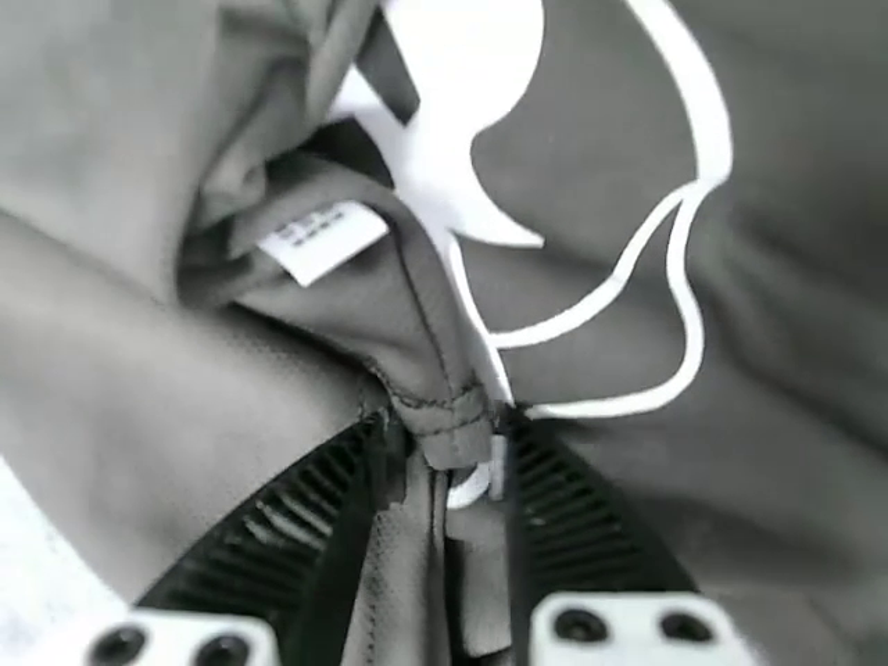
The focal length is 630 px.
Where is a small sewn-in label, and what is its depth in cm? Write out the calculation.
Pixel: (321, 236)
Opposite edges: (308, 213), (341, 264)
Size in the image = sqrt((341 - 308)^2 + (264 - 213)^2) = 61 px
True size: about 1.3 cm
Distance = focal length * true size / size in the image = 630 * 1.3 / 61 = 13.4 cm
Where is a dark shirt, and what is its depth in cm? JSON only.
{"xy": [779, 249], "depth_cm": 11.5}
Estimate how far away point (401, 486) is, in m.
0.165
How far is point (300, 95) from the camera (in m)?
0.130
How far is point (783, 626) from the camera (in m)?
0.191
